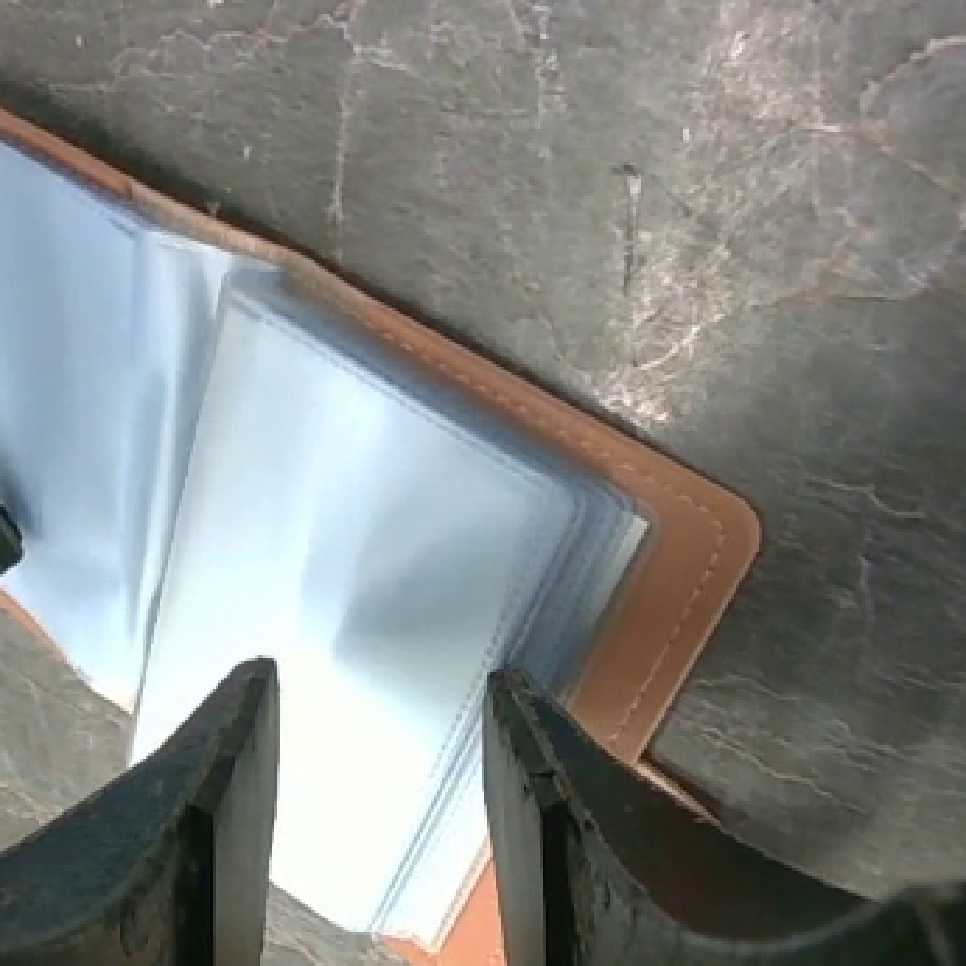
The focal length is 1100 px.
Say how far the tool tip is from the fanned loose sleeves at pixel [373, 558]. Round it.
2 centimeters
